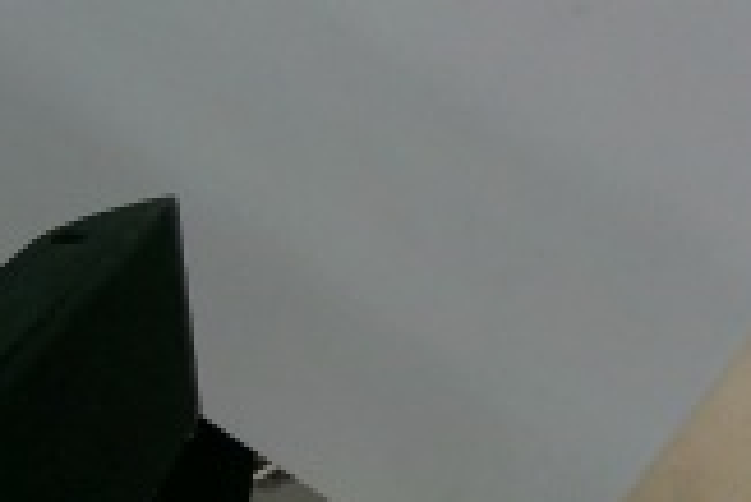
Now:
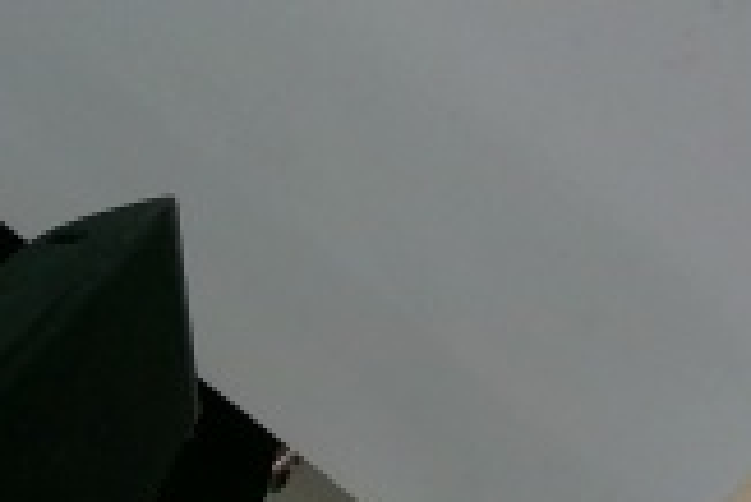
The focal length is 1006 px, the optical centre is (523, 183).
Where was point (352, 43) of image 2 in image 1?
[243, 22]
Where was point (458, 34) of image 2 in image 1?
[346, 4]
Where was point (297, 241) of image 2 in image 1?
[210, 226]
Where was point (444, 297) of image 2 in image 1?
[360, 269]
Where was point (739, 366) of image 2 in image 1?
[661, 316]
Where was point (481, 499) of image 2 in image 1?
[417, 469]
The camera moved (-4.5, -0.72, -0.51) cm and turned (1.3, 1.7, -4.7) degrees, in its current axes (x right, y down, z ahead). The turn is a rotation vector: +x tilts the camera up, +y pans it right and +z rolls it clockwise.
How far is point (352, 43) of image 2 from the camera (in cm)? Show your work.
In image 1: (243, 22)
Lens distortion: small
With the camera's turn undone = (243, 22) rotated by (-1.3, -1.7, 4.7) degrees = (225, 20)
Parallax in x = 225 - 352 = -127 px
Pixels from centre = 225 - 523 = -298 px
Depth = (focal length * move right - pixels from centre * move ahead) / parallax = (1006 * (-4.5) - (-298) * (-0.51)) / (-127) = (-4527 - 151.98) / (-127) = -4678.98 / (-127) = 36.8 cm
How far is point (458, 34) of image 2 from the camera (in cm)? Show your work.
In image 1: (346, 4)
Lens distortion: small
With the camera's turn undone = (346, 4) rotated by (-1.3, -1.7, 4.7) degrees = (330, 11)
Parallax in x = 330 - 458 = -128 px
Pixels from centre = 330 - 523 = -193 px
Depth = (focal length * move right - pixels from centre * move ahead) / parallax = (1006 * (-4.5) - (-193) * (-0.51)) / (-128) = (-4527 - 98.43) / (-128) = -4625.43 / (-128) = 36.1 cm
